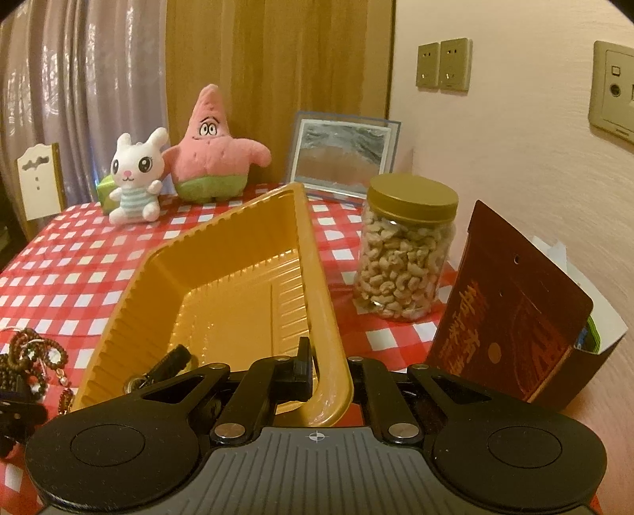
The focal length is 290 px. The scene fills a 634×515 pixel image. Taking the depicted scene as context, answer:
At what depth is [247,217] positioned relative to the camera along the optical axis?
0.907ft

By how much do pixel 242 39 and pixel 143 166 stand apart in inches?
12.95

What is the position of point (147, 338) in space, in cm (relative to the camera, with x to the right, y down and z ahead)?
(-14.7, 5.6, 22.3)

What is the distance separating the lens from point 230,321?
0.237 metres

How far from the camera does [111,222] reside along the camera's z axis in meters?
0.455

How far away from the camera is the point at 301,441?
5.3cm

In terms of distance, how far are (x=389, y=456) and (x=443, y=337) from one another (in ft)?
0.561

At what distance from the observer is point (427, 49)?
0.366 metres

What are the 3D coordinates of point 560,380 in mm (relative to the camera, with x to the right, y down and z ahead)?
(111, 48, 94)

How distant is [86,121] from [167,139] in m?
1.242

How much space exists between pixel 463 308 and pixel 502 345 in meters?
0.046

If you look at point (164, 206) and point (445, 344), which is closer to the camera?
point (445, 344)

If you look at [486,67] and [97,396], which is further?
[486,67]

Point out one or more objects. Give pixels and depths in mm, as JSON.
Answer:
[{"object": "dark red pouch", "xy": [511, 317], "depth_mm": 123}, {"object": "yellow plastic tray", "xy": [237, 285], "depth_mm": 276}]

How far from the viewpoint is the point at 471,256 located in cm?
16.3

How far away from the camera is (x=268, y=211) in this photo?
0.275 meters

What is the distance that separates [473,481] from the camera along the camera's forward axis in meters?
0.037

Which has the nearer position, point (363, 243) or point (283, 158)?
point (363, 243)
